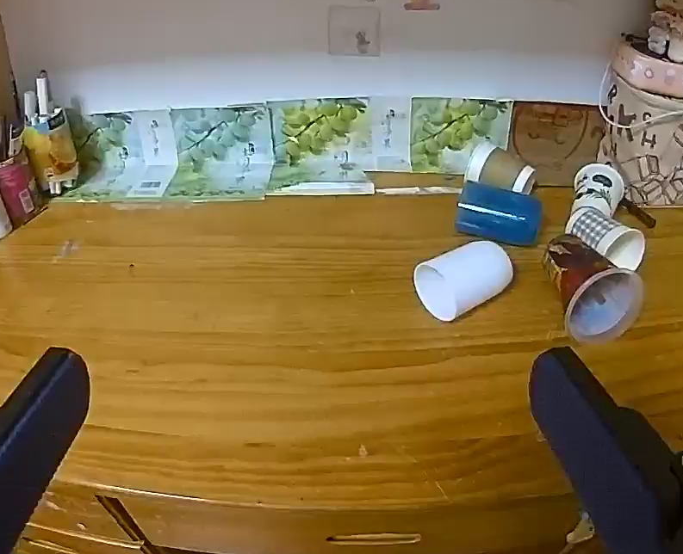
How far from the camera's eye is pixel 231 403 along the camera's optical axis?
46.2cm

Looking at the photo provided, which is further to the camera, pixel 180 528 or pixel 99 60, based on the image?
pixel 99 60

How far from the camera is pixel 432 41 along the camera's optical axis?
68.5cm

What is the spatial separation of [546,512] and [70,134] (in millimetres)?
800

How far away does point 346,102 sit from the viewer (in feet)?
2.449

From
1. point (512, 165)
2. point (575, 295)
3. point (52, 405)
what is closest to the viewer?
point (52, 405)

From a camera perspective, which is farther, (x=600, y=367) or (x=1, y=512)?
(x=600, y=367)

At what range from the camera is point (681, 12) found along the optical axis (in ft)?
1.798

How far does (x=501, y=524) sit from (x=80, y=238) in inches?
24.15

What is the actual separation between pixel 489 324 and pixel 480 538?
21.9 centimetres

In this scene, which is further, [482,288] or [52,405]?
[482,288]

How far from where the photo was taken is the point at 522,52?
2.263ft

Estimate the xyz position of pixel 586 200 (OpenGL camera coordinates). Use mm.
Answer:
(313, 87, -616)

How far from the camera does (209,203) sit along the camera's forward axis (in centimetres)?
72.2

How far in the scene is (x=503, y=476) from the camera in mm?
399

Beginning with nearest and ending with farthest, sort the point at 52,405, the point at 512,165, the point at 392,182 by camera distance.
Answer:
1. the point at 52,405
2. the point at 512,165
3. the point at 392,182

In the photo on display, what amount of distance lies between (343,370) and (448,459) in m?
0.134

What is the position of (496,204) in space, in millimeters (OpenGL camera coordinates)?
(189, 84, -618)

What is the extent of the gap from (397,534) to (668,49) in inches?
27.58

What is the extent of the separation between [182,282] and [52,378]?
51.5 centimetres

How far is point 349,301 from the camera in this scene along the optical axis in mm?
568

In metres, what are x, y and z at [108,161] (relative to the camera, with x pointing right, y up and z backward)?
(-0.390, 0.186, -0.808)

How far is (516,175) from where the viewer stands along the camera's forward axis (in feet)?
2.188
